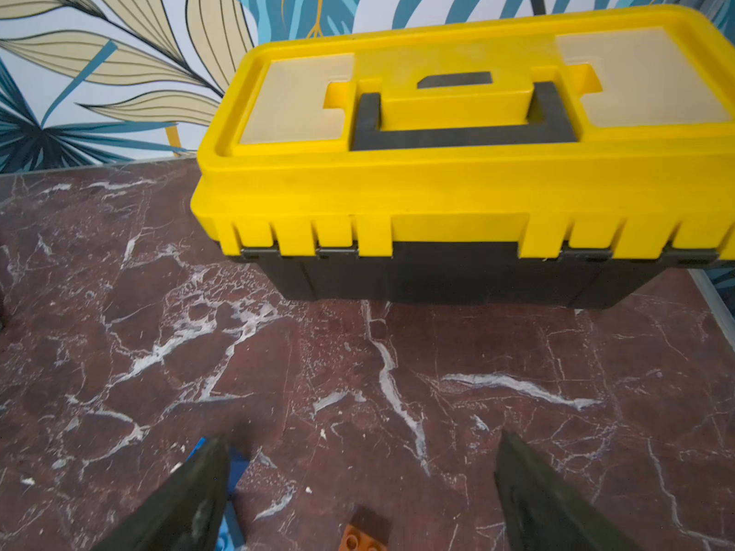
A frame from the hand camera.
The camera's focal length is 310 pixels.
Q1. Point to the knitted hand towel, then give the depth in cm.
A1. I don't see the knitted hand towel anywhere in the frame.

